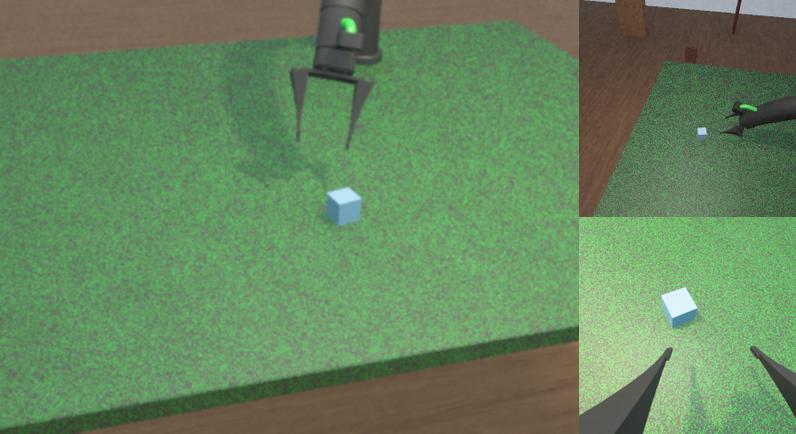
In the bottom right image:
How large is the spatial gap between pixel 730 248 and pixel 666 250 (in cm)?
13.3

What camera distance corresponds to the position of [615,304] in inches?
9.63

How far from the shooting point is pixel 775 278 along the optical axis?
0.977 ft

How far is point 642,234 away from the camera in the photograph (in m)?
0.307

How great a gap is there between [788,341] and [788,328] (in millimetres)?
26

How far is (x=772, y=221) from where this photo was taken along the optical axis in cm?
37.0

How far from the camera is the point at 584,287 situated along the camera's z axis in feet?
0.823

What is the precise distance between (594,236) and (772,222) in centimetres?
39.9

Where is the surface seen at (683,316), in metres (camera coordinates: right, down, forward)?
(-0.005, -0.013, 0.215)

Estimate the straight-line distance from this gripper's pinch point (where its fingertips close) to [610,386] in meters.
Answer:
0.142

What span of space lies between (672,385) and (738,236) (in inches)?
13.17

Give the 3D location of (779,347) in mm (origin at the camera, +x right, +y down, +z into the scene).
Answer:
(152, 36, 240)

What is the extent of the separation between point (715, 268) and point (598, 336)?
22.6 centimetres

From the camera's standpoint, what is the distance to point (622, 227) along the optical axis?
1.011 ft

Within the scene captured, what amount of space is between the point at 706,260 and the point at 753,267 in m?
0.098

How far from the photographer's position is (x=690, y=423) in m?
0.191

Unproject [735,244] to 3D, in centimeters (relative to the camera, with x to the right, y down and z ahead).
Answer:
(10.4, -17.5, 32.4)

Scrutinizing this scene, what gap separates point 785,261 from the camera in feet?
1.049

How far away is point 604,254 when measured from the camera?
279 mm
